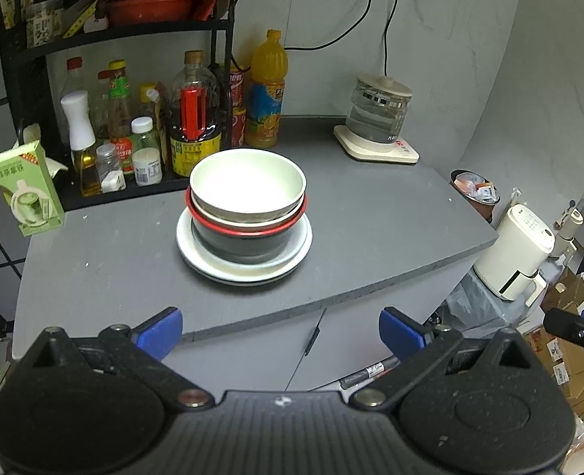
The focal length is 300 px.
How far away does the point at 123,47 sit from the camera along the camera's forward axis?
1.515 feet

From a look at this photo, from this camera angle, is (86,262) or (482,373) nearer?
(482,373)

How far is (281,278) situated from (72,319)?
30.8 cm

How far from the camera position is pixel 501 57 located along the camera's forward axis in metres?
0.862

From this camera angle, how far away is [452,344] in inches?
3.34

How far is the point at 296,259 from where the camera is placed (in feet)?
1.427

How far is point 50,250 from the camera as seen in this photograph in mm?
396

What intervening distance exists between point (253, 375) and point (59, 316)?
0.397m

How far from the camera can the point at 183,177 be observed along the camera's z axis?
21.57 inches

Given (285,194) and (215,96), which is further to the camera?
(215,96)

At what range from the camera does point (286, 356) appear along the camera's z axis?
0.580 metres

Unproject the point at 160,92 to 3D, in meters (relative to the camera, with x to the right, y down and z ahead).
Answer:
(-0.234, -0.263, 0.474)

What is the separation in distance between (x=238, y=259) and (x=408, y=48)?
30.53 inches

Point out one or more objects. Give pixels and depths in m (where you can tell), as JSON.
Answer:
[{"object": "orange juice bottle", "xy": [267, 93], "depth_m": 0.601}, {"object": "glass kettle", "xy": [380, 114]}, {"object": "black rack", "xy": [34, 88]}, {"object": "red-rimmed black bowl", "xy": [241, 238], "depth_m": 0.375}, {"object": "cream bowl", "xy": [246, 181], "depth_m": 0.424}, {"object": "grey counter", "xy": [366, 231], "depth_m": 0.547}]

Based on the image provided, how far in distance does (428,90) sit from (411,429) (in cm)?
105.6

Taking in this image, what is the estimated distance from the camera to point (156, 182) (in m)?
0.530

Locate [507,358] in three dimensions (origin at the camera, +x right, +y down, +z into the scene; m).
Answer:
(0.073, 0.040, 0.079)

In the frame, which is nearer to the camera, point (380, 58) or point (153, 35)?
point (153, 35)
